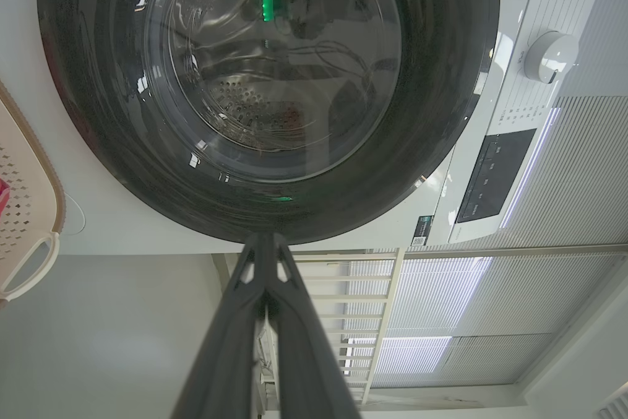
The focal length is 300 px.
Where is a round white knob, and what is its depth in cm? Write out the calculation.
Position in the image: (550, 57)
Edge pixels: (543, 82), (558, 32)
Size in pixels = sqrt((558 - 543)**2 + (82 - 32)**2) = 52 px
Physical size ~ 5.7 cm
Distance from the camera = focal length * physical size / size in pixels = 300 * 5.7 / 52 = 32.9 cm
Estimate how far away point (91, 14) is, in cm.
31.5
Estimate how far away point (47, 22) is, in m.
0.31
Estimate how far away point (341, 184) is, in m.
0.42
